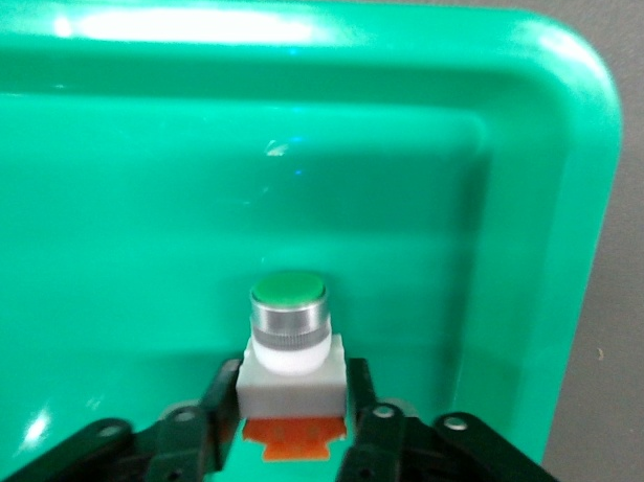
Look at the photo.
Any idea how far point (282, 113) is from the white-bodied green-tipped button @ (290, 341)? Answer in cm. Return JSON.
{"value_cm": 7.5}

Range to the white-bodied green-tipped button @ (290, 341)? Answer in cm. Return JSON.
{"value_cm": 13.3}

Estimate the camera's range to point (453, 346). Answer in cm. Return JSON.
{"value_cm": 16.2}

distance from point (441, 258) to point (546, 102)? Answer in cm. Return JSON.
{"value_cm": 6.3}

which one closer to camera, point (581, 402) or point (350, 190)? Return JSON.
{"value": "point (350, 190)"}

Find the depth of point (382, 236). Answer in cm. Return JSON.
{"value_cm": 14.9}

